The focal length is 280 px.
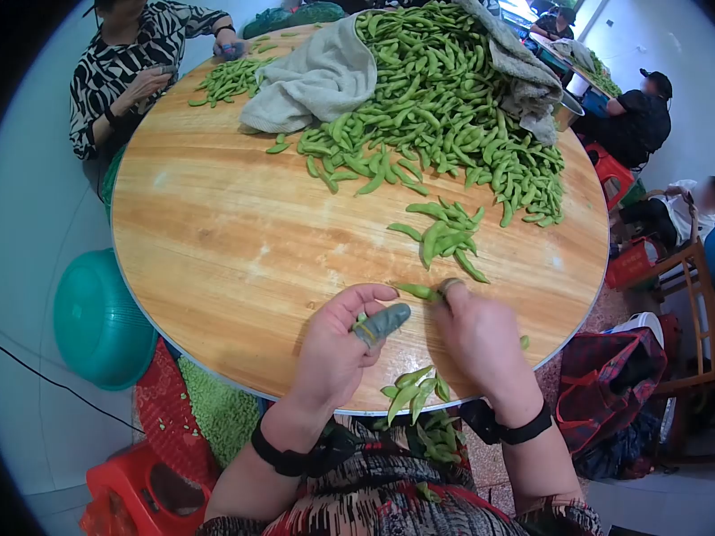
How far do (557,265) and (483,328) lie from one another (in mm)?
245

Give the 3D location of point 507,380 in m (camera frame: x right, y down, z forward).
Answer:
(0.142, 0.107, 0.219)

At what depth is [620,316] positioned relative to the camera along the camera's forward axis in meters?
1.138

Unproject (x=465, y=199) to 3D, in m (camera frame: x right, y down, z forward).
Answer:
(0.161, -0.107, 0.384)

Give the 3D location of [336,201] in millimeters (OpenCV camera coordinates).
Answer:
(-29, -90, 363)

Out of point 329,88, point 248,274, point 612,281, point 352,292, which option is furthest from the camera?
point 612,281

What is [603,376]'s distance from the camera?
2.039 ft

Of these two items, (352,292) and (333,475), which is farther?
(333,475)

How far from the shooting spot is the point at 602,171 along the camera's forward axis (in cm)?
105.3

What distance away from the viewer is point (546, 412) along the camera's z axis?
0.683ft

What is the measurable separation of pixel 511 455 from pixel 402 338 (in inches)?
7.82

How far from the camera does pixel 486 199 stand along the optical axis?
0.389 metres

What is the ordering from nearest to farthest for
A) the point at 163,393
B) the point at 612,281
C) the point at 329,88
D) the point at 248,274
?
the point at 248,274 < the point at 329,88 < the point at 163,393 < the point at 612,281

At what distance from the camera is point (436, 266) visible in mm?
338

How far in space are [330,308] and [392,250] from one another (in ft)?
0.425

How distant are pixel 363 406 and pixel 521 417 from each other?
0.558 feet

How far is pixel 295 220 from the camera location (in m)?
0.351

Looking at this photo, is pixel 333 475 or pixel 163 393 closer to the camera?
pixel 333 475

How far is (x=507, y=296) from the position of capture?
1.084ft

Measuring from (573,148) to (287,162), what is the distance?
28.10 inches

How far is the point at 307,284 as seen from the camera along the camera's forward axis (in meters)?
0.317

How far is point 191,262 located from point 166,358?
494 mm

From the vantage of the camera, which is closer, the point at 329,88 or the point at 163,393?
the point at 329,88
